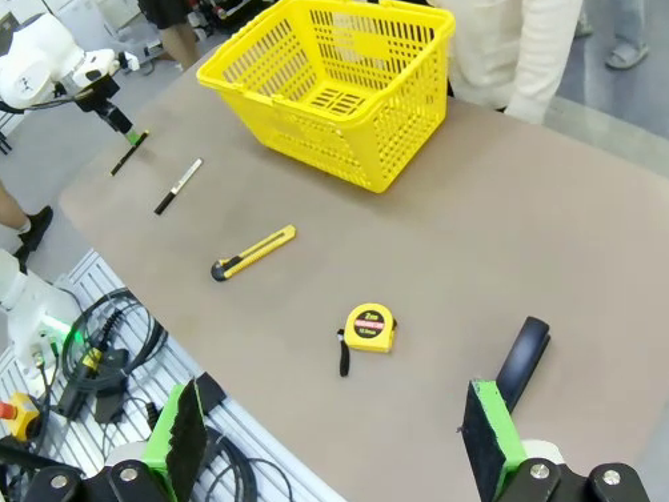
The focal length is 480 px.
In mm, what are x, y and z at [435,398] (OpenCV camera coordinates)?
(116, 171, 533)

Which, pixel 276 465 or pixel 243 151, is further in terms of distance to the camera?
pixel 243 151

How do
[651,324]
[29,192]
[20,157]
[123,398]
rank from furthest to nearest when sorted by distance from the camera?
[20,157] → [29,192] → [123,398] → [651,324]

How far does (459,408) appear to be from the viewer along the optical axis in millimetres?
519

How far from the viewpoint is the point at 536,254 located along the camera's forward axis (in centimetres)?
59.1

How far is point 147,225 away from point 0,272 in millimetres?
319

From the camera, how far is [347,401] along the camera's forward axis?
564 millimetres

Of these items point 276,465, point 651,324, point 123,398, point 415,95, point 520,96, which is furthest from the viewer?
point 123,398

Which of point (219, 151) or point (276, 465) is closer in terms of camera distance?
point (276, 465)

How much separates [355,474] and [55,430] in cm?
68.9

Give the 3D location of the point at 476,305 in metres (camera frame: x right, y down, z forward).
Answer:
(0.176, 0.068, 0.580)

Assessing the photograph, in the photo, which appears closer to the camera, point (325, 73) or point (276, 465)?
point (276, 465)

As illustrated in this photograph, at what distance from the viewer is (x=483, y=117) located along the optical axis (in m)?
0.743

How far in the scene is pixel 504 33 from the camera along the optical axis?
71.3 cm

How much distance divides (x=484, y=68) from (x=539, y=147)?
0.188 m

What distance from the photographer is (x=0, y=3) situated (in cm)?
294.6

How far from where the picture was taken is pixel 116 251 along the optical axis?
0.841 metres

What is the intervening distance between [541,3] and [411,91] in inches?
10.37

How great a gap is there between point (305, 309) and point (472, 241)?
24.2 cm

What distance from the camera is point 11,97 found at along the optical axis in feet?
2.295

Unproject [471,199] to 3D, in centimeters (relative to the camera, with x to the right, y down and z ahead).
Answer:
(19.4, -7.3, 66.7)

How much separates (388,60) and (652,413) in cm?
65.0

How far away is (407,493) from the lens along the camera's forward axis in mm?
483
